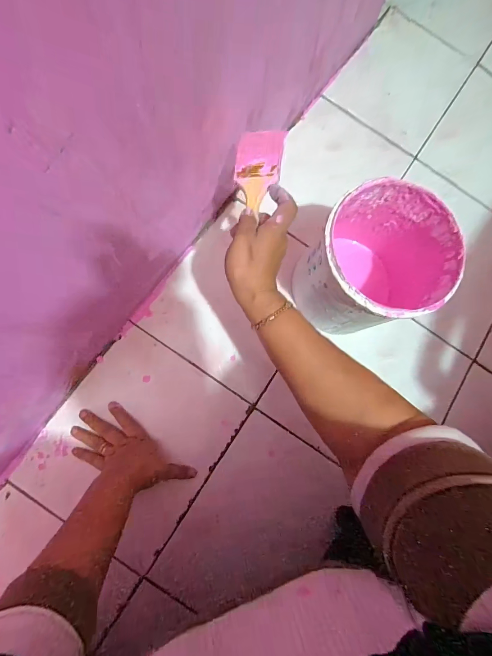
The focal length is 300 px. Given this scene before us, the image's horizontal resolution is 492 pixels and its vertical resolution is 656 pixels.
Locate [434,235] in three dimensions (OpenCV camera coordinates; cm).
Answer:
(25.2, -12.4, 40.6)

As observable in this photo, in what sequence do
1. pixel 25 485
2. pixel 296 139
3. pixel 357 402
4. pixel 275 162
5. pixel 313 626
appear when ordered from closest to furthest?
pixel 313 626 < pixel 357 402 < pixel 275 162 < pixel 25 485 < pixel 296 139

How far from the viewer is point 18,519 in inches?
17.21

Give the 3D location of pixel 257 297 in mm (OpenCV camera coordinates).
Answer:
(12, -32, 315)

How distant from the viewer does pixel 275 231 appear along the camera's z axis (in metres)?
0.32

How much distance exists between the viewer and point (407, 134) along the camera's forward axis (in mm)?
615

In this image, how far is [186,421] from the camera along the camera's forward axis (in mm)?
486

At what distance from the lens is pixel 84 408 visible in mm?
470

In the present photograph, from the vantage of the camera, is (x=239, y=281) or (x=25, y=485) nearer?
(x=239, y=281)

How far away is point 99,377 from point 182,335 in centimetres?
14.5

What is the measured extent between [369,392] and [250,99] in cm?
47.9

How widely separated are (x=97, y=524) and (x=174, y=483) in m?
0.13

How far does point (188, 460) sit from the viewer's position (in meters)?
0.47

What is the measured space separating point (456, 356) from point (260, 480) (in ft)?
1.34

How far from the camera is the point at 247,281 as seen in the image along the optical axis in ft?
1.03

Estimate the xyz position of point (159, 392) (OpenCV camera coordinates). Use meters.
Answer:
(-0.141, 0.105, 0.492)

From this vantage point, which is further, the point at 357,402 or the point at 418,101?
the point at 418,101

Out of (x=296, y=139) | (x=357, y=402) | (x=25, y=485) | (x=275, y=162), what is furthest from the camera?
(x=296, y=139)

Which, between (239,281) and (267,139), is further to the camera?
(267,139)

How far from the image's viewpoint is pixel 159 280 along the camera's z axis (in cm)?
51.5

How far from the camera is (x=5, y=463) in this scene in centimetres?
43.3

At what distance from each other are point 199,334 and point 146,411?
14.8cm

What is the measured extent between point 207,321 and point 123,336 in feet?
0.45
